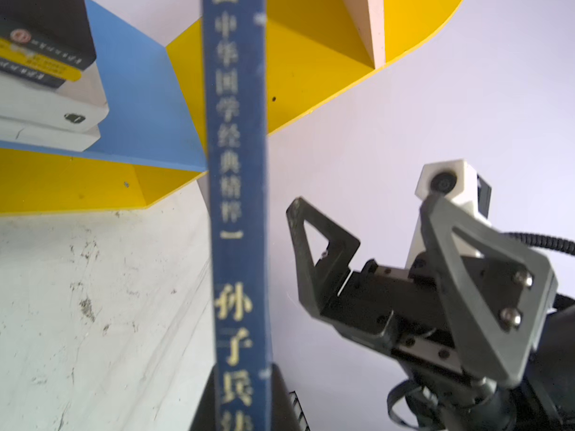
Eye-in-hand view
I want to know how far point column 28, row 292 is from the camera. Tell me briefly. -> The z-distance from the camera to point column 28, row 292 is 303 mm.
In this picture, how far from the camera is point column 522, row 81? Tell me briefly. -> Along the camera's viewing axis, point column 522, row 81 is 575 mm out.
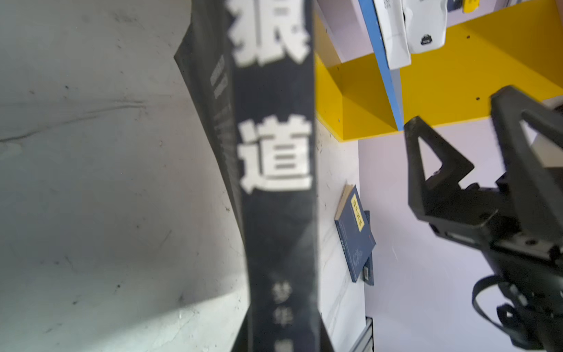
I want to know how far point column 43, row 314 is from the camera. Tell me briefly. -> The z-distance from the camera to point column 43, row 314 is 119 mm.
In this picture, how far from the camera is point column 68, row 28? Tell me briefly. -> Along the camera's viewing axis, point column 68, row 28 is 136 mm out.
